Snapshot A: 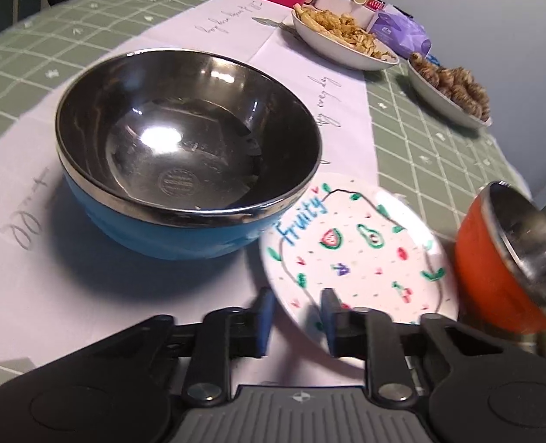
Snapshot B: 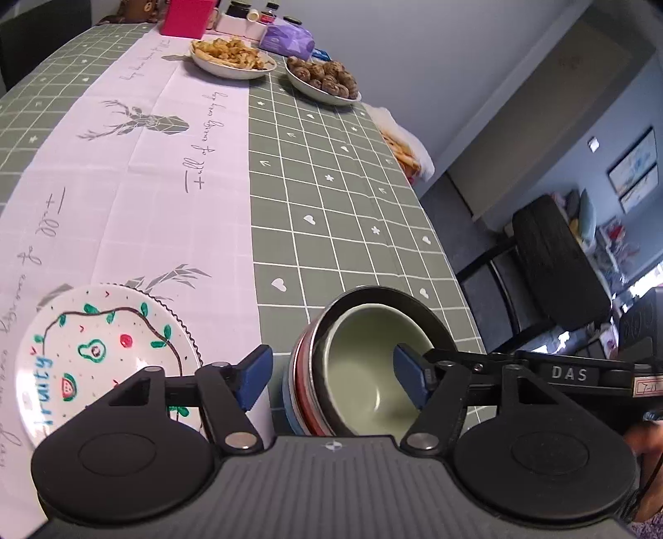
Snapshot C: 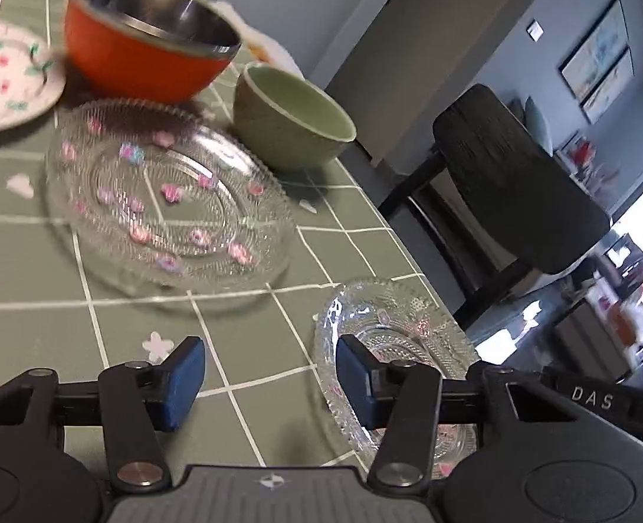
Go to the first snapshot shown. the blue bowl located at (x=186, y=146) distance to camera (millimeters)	182
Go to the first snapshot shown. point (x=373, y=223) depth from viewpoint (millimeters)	234
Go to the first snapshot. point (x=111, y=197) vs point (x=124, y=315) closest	point (x=111, y=197)
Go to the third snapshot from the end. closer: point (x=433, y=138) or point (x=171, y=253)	point (x=171, y=253)
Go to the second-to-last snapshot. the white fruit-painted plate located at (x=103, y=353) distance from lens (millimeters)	171
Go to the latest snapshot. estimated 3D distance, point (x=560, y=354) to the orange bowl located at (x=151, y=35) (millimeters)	3017
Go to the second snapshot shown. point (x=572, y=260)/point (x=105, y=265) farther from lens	point (x=572, y=260)
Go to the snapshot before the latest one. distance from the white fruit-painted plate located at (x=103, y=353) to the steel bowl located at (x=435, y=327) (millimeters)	246
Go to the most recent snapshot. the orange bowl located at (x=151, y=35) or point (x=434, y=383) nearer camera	point (x=434, y=383)
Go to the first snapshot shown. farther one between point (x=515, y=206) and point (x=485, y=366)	point (x=515, y=206)
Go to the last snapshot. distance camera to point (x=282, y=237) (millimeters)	275
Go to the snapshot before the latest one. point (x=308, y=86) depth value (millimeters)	538
